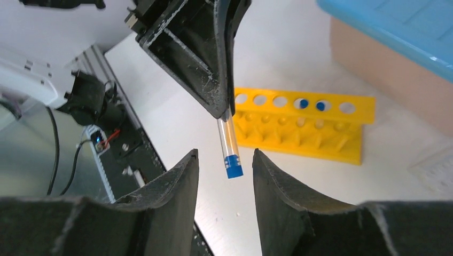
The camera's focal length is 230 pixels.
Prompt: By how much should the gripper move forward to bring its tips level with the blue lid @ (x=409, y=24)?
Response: 7.6 inches

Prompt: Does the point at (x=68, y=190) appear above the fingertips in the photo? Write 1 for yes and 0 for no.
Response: 0

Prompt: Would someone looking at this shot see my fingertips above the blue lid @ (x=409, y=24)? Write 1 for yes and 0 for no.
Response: 0

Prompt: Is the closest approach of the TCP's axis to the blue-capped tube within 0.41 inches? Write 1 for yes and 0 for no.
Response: 0

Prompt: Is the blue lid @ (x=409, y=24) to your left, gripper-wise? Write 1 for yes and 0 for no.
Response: 0

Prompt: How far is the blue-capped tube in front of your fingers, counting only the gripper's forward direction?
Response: 0.4 inches

